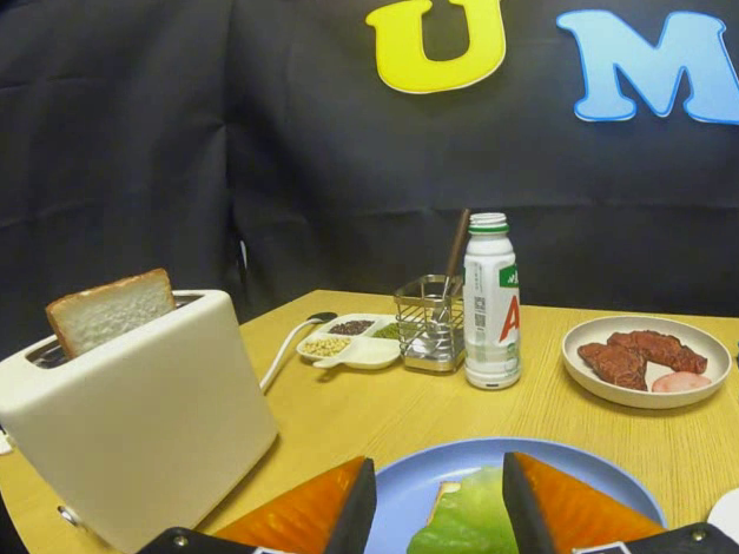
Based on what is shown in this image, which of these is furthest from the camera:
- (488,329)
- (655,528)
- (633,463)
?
(488,329)

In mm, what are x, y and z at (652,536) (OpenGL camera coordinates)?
(62, -69, -51)

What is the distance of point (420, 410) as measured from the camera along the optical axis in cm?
38.8

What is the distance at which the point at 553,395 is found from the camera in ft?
1.190

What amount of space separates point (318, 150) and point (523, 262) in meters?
0.549

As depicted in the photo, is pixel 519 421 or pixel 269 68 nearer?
pixel 519 421

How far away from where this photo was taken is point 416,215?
2.588ft

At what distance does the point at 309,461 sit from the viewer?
12.86 inches

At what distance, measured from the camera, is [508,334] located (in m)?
0.384

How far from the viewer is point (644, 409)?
0.288 m

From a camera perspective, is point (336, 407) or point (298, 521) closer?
point (298, 521)

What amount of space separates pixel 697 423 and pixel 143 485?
0.471m

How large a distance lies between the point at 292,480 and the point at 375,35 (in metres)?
0.964

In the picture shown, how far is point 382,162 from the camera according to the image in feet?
2.617

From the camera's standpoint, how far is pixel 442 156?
2.398 feet

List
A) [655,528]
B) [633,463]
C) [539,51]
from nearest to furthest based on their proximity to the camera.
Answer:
[655,528] → [633,463] → [539,51]

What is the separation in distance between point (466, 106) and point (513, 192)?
224 millimetres

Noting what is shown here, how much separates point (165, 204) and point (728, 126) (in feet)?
4.116

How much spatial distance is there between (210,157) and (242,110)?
0.173 meters

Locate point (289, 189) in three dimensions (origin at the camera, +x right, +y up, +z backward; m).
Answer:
(-0.208, 0.254, -0.944)

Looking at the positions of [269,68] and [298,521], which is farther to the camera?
[269,68]

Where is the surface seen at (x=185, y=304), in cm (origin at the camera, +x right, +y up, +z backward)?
(-16.4, -2.4, -31.5)

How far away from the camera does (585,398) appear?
0.338 metres
